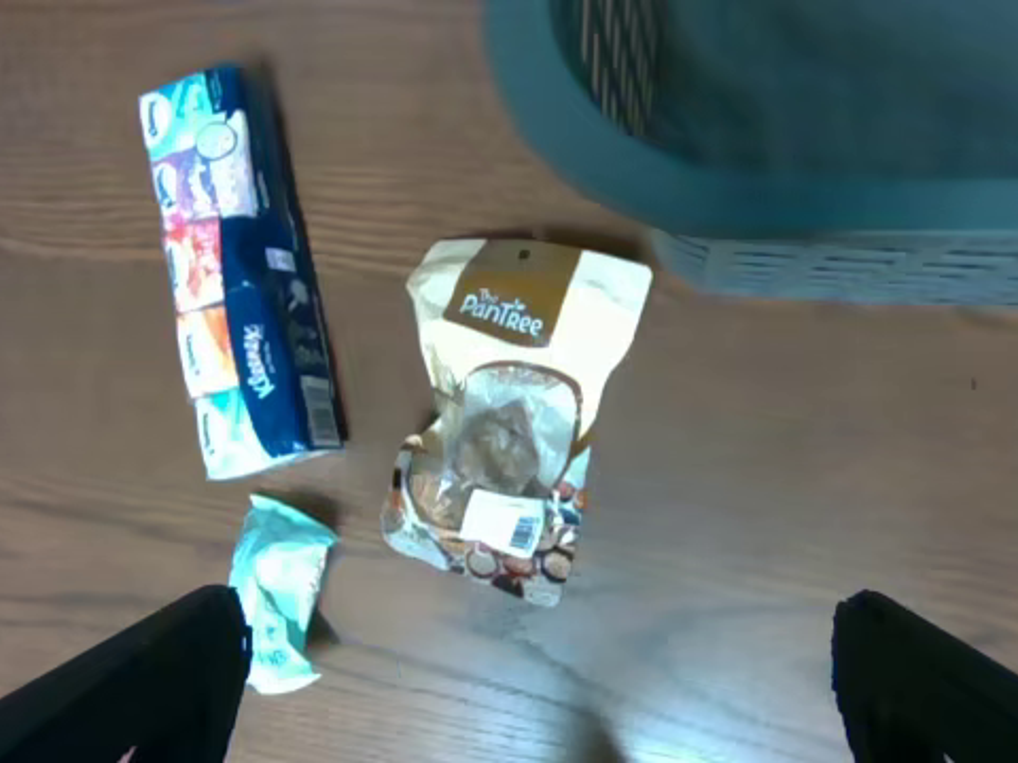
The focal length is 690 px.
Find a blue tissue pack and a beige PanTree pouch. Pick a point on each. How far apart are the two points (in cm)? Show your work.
Blue tissue pack: pixel (261, 384), depth ≈ 42.0 cm
Beige PanTree pouch: pixel (529, 306), depth ≈ 40.8 cm
Gap across the image ≈ 17.0 cm
Depth gap = 42.0 - 40.8 = 1.2 cm
Distance = √(gap across the image² + depth gap²) = √(17.0² + 1.2²) = 17.0 cm
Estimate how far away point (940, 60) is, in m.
0.42
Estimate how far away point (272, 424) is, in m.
0.42
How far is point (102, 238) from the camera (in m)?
0.52
